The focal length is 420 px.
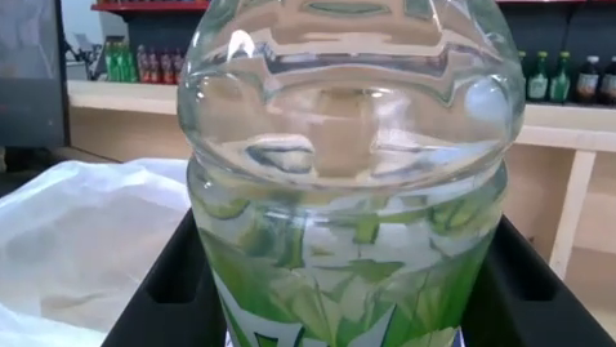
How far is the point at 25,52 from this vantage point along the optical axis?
633mm

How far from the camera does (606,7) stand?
1.748 m

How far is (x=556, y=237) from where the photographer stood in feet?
1.503

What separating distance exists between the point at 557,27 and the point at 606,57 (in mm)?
242

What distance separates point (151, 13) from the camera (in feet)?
7.830

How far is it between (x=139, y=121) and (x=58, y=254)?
0.367 metres

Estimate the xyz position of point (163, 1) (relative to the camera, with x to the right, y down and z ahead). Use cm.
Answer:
(-72.2, -84.7, 207.3)

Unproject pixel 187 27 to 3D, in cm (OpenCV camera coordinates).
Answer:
(-68.1, -81.4, 234.5)

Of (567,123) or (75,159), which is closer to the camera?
(567,123)

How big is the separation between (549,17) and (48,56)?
1.955 meters

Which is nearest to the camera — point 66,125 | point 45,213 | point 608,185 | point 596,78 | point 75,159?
point 45,213

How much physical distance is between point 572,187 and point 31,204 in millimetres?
536

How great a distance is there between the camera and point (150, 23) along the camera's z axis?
2418mm

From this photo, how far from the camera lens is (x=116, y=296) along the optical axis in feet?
1.497

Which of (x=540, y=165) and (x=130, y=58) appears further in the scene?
(x=130, y=58)

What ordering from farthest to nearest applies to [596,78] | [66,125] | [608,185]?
[596,78]
[66,125]
[608,185]

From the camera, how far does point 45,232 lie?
405mm

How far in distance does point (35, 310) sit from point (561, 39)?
2134 mm

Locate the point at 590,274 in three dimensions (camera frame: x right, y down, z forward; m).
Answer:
(0.337, 0.120, 0.488)

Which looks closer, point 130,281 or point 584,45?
point 130,281

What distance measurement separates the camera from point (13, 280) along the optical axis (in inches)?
14.87

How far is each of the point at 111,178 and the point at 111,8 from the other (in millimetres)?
2089

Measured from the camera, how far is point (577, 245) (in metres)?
0.535
